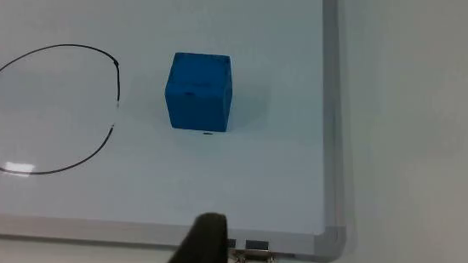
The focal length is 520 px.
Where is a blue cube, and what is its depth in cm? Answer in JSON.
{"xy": [197, 88], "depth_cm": 42.8}
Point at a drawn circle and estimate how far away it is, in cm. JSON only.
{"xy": [30, 78], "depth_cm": 51.4}
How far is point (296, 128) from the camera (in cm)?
46.3
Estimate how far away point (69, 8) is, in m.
0.581
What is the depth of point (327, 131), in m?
0.461
